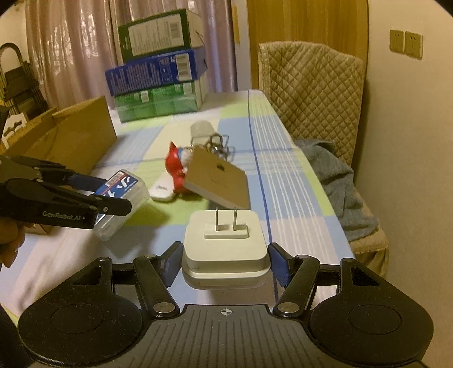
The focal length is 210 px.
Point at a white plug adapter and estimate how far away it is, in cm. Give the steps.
Position in the image: (225, 248)
Endpoints: (184, 250), (266, 248)
Apparent size = √((266 - 184)² + (250 - 248)²) = 82 px
Real size ≈ 5.0 cm
Distance = focal length · real size / apparent size = 210 · 5.0 / 82 = 12.8 cm
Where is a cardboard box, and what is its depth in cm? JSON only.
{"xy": [177, 66], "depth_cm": 48.7}
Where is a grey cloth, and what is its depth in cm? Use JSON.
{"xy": [335, 177], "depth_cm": 65.6}
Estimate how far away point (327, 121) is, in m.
0.72
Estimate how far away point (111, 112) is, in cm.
73.7
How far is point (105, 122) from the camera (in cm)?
44.7
